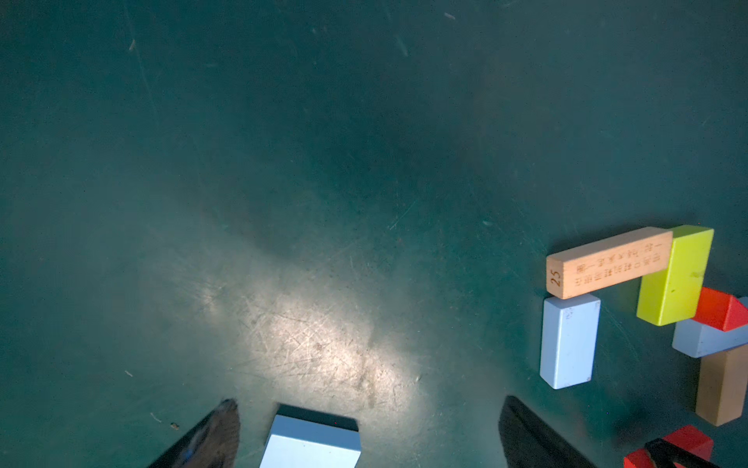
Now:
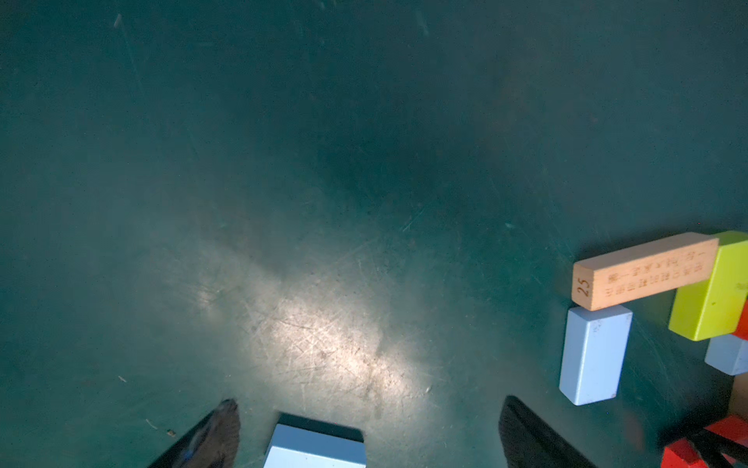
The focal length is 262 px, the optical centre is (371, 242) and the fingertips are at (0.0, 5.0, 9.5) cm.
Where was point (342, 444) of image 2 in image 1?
[338, 433]
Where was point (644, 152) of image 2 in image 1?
[603, 155]
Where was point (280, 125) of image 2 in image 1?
[277, 134]
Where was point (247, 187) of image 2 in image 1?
[247, 190]
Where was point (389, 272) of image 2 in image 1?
[378, 268]
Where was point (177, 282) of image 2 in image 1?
[181, 280]
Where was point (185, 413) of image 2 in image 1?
[188, 406]
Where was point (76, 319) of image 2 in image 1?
[86, 315]
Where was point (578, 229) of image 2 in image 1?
[548, 225]
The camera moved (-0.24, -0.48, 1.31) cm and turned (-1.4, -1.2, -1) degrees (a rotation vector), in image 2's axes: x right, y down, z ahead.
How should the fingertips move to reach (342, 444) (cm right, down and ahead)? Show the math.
Match in image 1: (338, 433)
Lens distortion: small
Corrected for the turn = (338, 433) rotated by (1.4, 1.2, 1) degrees = (341, 422)
Disparity in y = 422 − 444 = -22 px
Pixels from centre = 422 − 242 = 180 px
Depth = (focal length × move down − pixels from centre × move ahead) / disparity = (262 × (-0.48) − 180 × 1.31) / (-22) = (-125.76 − 235.8) / (-22) = -361.56 / (-22) = 16.4 cm
Right of the camera ≈ -1.9 cm
Down from the camera ≈ 11.8 cm
From the fingertips = (right, down, depth) − fingertips = (-1.9, 11.8, 16.4) − (0.0, 5.0, 9.5) = (-1.9, 6.8, 6.9) cm
Between the fingers? no
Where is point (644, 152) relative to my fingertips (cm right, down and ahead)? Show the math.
Match in image 1: (603, 155)
Lens distortion: small
Corrected for the turn = (603, 155) rotated by (1.4, 1.2, 1) degrees = (617, 150)
Disparity in x = 617 − 644 = -27 px
Pixels from centre = 617 − 371 = 246 px
Depth = (focal length × move right − pixels from centre × move ahead) / disparity = (262 × (-0.24) − 246 × 1.31) / (-27) = (-62.88 − 322.26) / (-27) = -385.14 / (-27) = 14.3 cm
Right of the camera ≈ 15.0 cm
Down from the camera ≈ -4.6 cm
From the fingertips = (right, down, depth) − fingertips = (15.0, -4.6, 14.3) − (0.0, 5.0, 9.5) = (15.0, -9.6, 4.8) cm
Between the fingers? no
